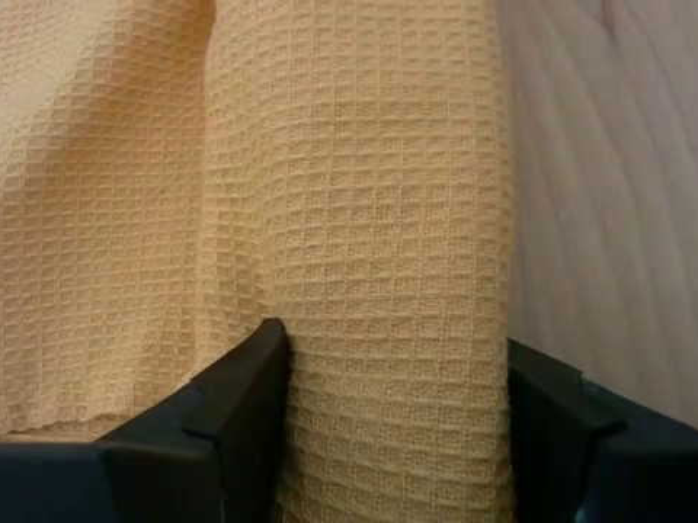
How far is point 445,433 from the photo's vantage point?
0.083m

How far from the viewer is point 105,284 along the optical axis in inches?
4.96

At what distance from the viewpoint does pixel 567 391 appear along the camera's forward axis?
0.071 metres

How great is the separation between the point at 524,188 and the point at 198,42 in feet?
0.324

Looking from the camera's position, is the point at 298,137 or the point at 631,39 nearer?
the point at 298,137

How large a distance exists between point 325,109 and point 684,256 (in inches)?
3.39

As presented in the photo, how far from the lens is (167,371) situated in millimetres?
119

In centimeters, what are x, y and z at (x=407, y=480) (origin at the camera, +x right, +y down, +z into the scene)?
(1.0, 3.9, 8.4)

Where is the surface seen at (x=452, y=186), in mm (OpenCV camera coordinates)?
(20, -15, 93)

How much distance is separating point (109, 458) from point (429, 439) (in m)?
0.060

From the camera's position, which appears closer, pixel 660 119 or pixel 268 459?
pixel 268 459

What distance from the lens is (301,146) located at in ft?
0.329

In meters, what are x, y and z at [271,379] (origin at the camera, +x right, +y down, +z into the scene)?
(-0.014, 0.021, 0.084)

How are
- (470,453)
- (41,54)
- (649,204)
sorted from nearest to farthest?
(470,453)
(649,204)
(41,54)

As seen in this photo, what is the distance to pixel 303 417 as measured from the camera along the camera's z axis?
93 millimetres

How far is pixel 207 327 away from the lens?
4.58 inches

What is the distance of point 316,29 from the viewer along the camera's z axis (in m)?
0.104

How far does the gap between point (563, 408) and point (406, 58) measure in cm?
7.4

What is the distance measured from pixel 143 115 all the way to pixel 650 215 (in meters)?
0.133

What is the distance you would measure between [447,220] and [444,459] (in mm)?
44

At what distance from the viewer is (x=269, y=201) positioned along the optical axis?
0.339ft

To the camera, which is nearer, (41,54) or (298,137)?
(298,137)

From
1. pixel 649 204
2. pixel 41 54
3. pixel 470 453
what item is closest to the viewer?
pixel 470 453
